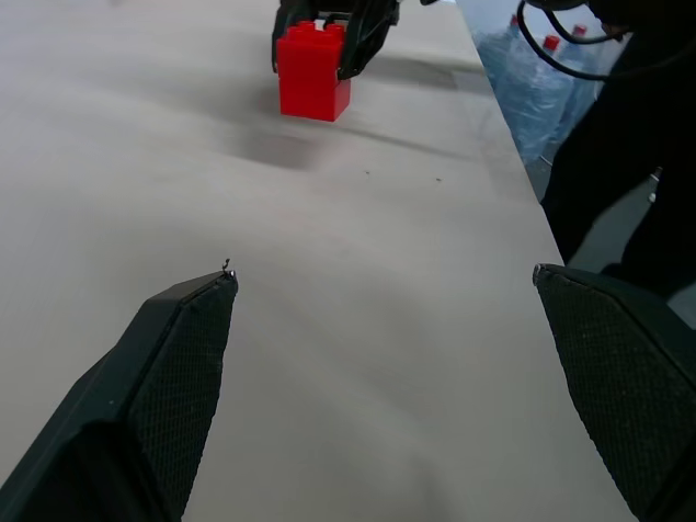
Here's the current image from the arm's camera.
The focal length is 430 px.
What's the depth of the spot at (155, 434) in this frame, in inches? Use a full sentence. From the viewpoint of this photo, the spot at (155, 434) is 2.4 inches away.
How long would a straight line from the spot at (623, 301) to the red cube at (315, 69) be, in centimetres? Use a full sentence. The red cube at (315, 69) lies at a distance from the spot at (623, 301) of about 19.2 centimetres.
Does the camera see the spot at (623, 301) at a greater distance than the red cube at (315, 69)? no
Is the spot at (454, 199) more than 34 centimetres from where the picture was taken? no
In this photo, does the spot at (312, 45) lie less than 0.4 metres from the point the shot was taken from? yes
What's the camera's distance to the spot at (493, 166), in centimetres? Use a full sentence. The z-distance from the camera to the spot at (493, 166) is 28.4 centimetres.
